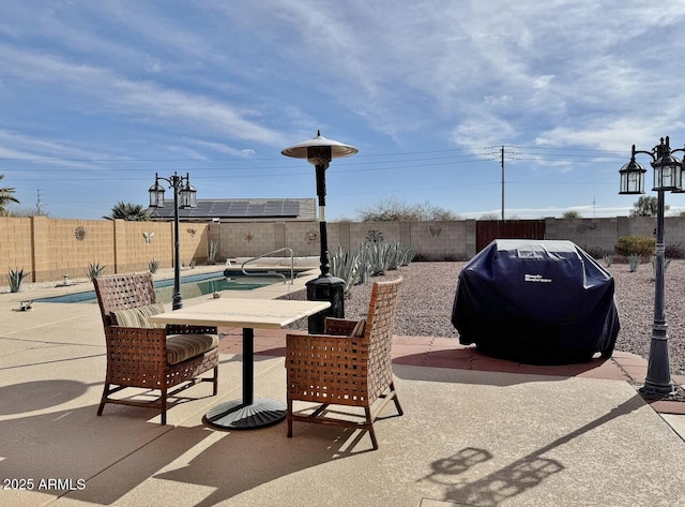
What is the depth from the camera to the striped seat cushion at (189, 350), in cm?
369.5
